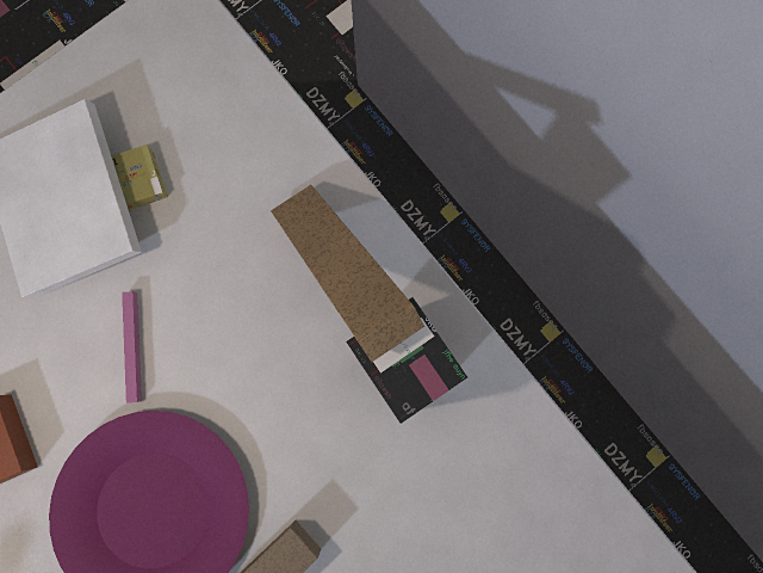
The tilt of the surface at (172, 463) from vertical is 90°.
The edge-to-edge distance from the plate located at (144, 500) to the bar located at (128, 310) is 9 mm.
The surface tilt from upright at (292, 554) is 90°.
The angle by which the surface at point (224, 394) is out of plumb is 90°.
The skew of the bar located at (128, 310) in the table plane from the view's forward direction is 6°.
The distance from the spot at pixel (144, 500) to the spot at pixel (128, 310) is 183 mm.
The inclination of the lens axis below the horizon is 82°.
